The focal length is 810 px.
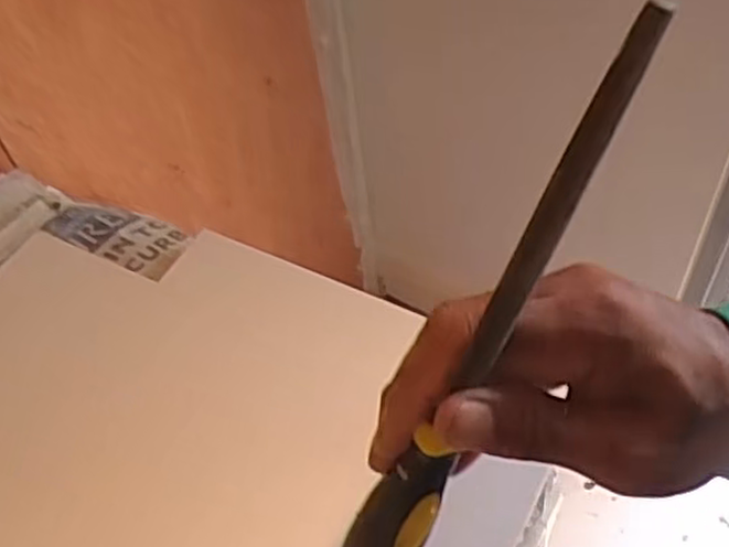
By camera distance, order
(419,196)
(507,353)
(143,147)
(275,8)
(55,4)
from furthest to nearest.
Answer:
(419,196) > (275,8) > (143,147) > (55,4) > (507,353)

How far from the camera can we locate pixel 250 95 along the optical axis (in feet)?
3.142

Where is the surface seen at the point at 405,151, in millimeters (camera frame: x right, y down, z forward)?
(63, -186, 1239)

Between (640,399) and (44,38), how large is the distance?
2.006ft

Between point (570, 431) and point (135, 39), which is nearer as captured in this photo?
point (570, 431)

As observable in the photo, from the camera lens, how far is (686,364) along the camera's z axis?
0.259 meters

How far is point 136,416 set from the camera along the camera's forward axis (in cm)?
54.3

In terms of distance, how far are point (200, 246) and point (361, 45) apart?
0.568 meters

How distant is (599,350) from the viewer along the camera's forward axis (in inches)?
10.16

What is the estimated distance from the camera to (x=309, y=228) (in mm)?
1139

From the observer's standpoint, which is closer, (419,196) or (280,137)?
(280,137)

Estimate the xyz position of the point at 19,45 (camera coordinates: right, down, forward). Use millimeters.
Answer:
(-279, -185, 680)

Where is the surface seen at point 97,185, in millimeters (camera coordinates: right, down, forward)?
(-259, -85, 809)

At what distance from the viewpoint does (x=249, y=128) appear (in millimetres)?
977

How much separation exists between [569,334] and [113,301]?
375 millimetres

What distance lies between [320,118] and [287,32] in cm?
15.9

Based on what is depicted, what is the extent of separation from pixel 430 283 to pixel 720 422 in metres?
1.227

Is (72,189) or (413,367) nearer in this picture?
(413,367)

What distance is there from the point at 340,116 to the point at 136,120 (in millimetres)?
404

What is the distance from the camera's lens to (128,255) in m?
0.611

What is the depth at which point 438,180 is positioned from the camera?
1.285m

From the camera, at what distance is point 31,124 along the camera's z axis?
719 mm

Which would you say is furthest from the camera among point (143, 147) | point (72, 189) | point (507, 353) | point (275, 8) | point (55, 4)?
point (275, 8)
